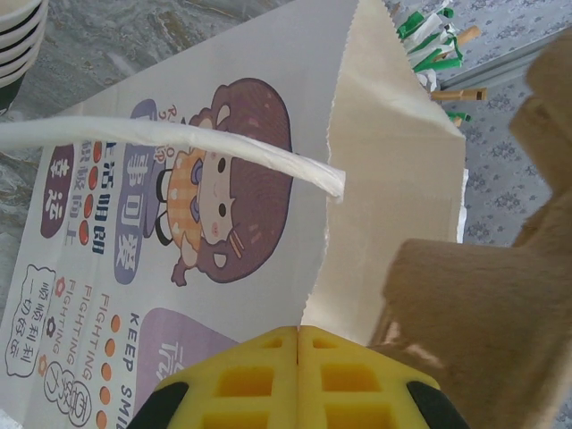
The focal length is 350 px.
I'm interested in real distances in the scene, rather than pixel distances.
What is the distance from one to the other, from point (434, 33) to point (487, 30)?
436mm

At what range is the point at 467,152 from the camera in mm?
834

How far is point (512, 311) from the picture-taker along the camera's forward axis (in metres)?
0.089

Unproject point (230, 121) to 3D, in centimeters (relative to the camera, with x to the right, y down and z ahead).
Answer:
(-2.0, -3.1, 11.7)

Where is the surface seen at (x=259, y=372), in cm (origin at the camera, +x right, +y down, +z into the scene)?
(-0.6, 3.2, 7.1)

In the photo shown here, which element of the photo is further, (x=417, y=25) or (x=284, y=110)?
(x=417, y=25)

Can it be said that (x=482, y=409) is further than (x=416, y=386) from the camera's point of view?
Yes

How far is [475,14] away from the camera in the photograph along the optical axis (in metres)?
0.658

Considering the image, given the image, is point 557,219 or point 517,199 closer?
point 557,219

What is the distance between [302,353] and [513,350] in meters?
0.056

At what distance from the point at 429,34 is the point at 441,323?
37.5cm

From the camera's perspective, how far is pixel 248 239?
0.367ft

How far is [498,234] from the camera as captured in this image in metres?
0.754

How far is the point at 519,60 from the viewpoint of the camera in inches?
29.56

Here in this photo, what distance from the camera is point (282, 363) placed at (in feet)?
0.231

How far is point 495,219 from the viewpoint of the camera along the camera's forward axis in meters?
0.762

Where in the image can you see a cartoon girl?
[206, 179]
